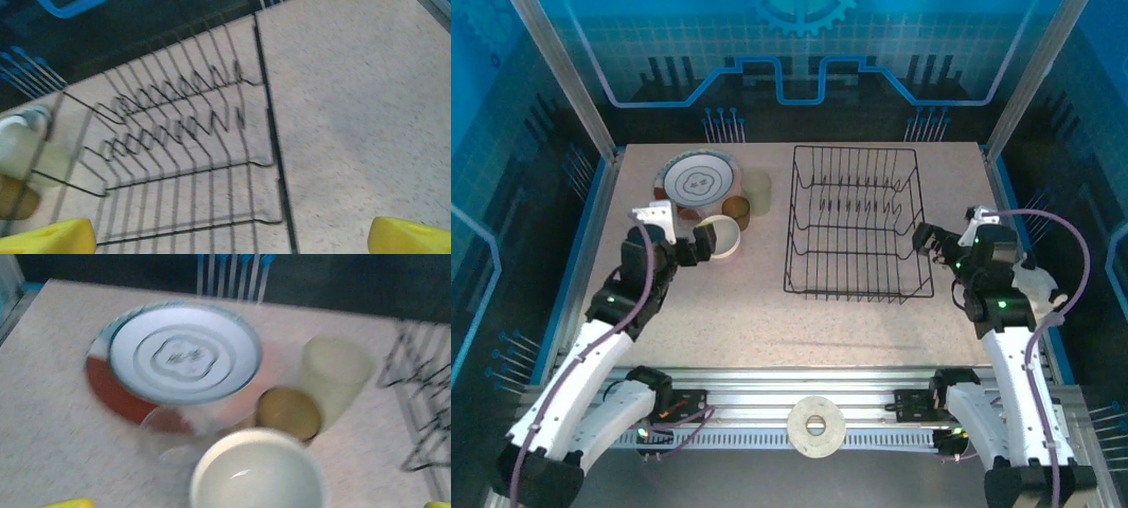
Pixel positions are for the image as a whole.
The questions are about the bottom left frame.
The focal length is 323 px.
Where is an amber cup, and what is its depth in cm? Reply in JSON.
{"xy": [287, 411], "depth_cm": 33.8}
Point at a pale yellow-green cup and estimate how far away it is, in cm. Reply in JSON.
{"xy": [335, 372], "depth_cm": 36.4}
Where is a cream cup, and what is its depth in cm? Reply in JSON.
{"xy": [258, 495], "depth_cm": 33.0}
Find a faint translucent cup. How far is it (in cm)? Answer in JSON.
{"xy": [165, 435], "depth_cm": 36.3}
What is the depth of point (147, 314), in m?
0.467
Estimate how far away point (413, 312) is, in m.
0.621
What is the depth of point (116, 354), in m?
0.409
